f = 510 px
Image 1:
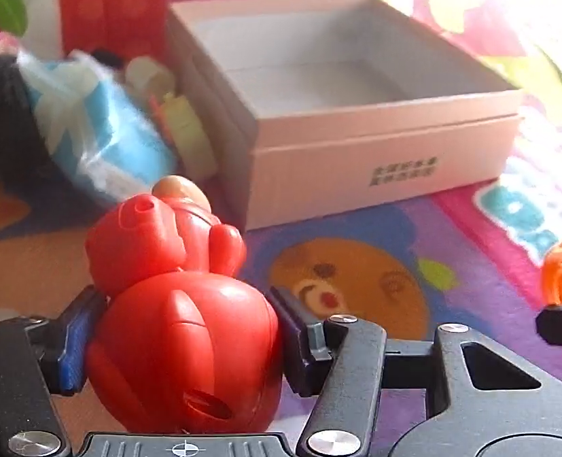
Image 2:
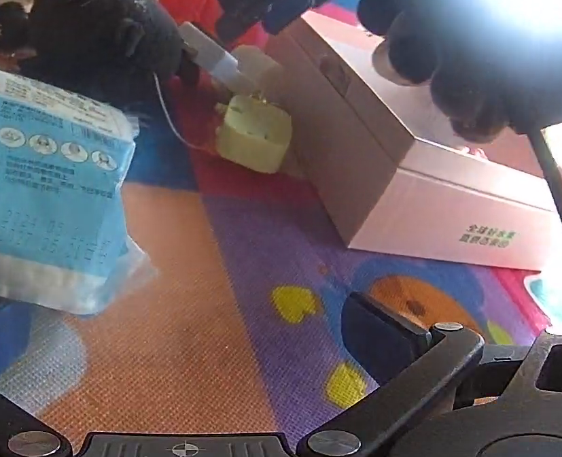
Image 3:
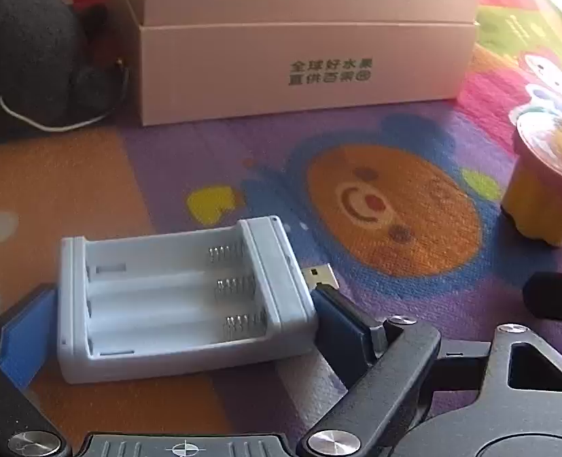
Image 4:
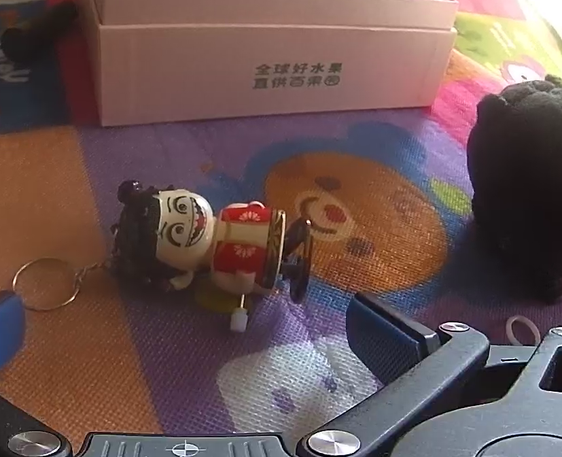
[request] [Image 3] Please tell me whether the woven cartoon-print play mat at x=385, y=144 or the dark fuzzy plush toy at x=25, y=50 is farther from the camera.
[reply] It's the woven cartoon-print play mat.
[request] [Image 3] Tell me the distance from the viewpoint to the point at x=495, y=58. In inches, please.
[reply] The depth is 14.3 inches.
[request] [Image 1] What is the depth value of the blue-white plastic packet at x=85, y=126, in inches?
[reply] The camera is 8.9 inches from the blue-white plastic packet at x=85, y=126.
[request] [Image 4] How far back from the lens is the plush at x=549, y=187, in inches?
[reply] It's roughly 7.0 inches from the lens.
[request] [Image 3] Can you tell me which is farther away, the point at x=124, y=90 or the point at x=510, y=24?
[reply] The farther one is the point at x=510, y=24.
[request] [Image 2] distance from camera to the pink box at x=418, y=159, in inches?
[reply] Approximately 9.2 inches.
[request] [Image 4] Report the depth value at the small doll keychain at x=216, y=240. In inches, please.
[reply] Roughly 6.1 inches.
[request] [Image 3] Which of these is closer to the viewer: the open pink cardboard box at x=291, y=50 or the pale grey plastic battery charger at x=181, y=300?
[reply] It's the pale grey plastic battery charger.
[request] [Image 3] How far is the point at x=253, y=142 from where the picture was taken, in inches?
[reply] Somewhere near 9.4 inches.
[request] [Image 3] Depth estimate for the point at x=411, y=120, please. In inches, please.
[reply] Somewhere near 10.8 inches.
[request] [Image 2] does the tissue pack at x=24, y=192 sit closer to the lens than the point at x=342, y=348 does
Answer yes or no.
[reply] yes
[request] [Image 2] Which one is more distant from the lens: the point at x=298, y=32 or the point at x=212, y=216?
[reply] My answer is the point at x=298, y=32.
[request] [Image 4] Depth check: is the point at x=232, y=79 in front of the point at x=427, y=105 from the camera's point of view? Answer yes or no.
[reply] yes
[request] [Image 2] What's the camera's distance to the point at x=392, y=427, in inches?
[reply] Maybe 2.9 inches.
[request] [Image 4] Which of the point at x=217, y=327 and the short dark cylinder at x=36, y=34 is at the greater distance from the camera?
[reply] The short dark cylinder at x=36, y=34 sits farther back.
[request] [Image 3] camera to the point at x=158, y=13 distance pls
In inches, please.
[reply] Around 7.8 inches.
